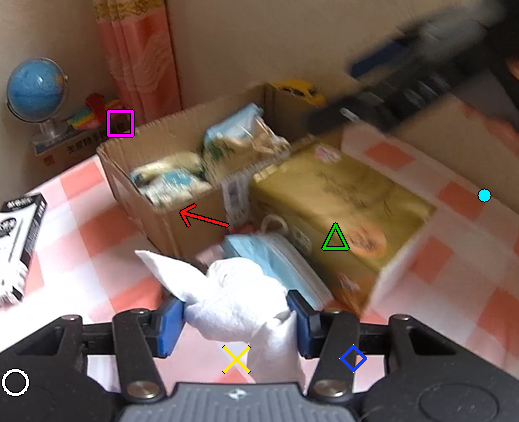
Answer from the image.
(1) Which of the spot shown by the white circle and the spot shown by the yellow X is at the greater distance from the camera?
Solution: spot shown by the yellow X
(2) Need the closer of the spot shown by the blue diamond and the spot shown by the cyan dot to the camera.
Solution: spot shown by the blue diamond
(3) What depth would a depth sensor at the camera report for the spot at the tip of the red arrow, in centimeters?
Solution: 23.1
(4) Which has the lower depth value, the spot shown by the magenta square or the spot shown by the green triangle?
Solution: spot shown by the green triangle
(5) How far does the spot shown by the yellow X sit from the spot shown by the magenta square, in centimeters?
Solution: 93.1
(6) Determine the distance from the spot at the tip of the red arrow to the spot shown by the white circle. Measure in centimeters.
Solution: 19.0
